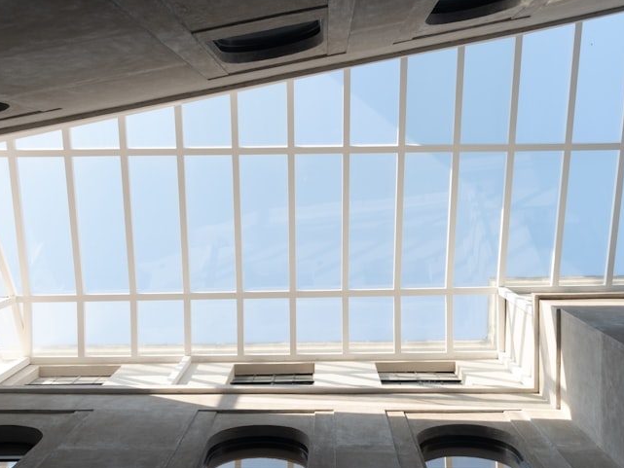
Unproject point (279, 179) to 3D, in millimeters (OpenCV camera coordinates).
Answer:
(-1101, -1836, 20734)

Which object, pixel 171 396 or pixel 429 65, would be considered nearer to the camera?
pixel 171 396

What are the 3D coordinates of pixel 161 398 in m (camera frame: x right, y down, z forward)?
(-3.78, 4.12, 15.18)

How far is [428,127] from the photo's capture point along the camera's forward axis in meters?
20.5

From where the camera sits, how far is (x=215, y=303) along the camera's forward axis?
21.6m

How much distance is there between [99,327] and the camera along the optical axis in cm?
2170

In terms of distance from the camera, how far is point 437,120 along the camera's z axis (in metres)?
20.5

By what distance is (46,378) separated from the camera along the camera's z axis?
853 inches

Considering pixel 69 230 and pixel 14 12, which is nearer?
pixel 14 12

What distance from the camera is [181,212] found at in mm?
20651

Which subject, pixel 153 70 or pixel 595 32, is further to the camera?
pixel 595 32

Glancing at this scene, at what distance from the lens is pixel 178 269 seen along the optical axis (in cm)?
2130

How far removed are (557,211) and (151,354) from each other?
14901 mm

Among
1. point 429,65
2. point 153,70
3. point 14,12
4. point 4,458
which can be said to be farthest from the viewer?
point 429,65

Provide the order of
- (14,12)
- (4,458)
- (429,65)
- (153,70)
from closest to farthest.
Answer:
(14,12) < (153,70) < (4,458) < (429,65)

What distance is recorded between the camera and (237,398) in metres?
15.2

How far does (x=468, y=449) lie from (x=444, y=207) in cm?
923

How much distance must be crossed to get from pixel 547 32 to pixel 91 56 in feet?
53.0

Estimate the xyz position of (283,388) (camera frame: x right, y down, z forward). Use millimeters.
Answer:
(-741, 3986, 15828)

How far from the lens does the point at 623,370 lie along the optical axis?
1189 centimetres

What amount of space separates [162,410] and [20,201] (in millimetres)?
10296

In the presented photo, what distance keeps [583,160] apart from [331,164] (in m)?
8.41

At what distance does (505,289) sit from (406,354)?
4036mm
